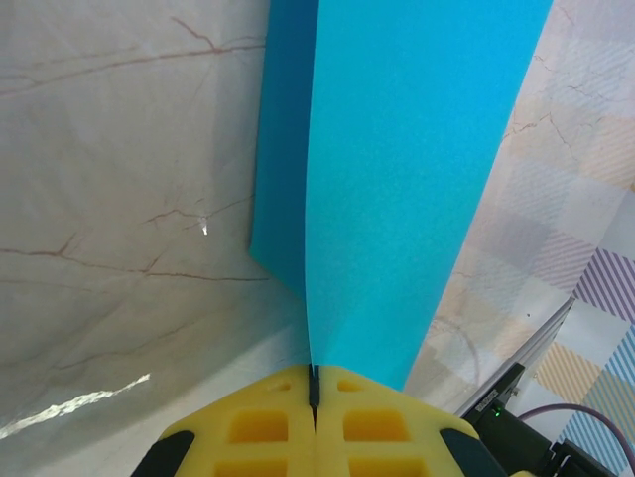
the point at (313, 274) distance from the paper @ (417, 179): 0.043 metres
viewer distance to the paper @ (417, 179): 0.111 metres
depth at the point at (188, 377): 0.090 metres
depth at the point at (325, 94): 0.074 metres
